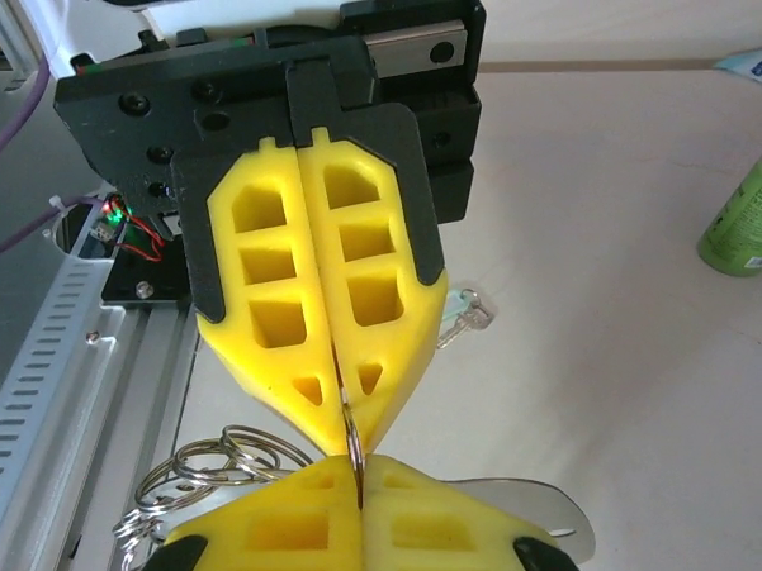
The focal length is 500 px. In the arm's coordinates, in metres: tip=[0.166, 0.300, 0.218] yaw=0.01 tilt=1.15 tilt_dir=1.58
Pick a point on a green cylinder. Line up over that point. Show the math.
Green cylinder: at (729, 246)
Where the gripper would land: below the picture
Offset right in the picture ≈ 0.287 m
Offset up in the picture ≈ 0.244 m
Picture right, in the arm's axes = (cos(yaw), sin(yaw)) = (cos(0.01), sin(0.01)) = (1.000, 0.010)
Picture up, in the arm's axes = (-sin(yaw), cos(yaw)) = (-0.010, 1.000)
Move = offset right · picture right + offset up · picture up = 0.287 · (1.000, 0.010) + 0.244 · (-0.010, 1.000) = (0.285, 0.247) m
New position = tip + move = (0.166, 0.300) + (0.285, 0.247) = (0.451, 0.547) m
Distance to move = √(0.285² + 0.247²) = 0.377 m
Already lined up (within 0.02 m)? 0.377 ≥ 0.02, so no
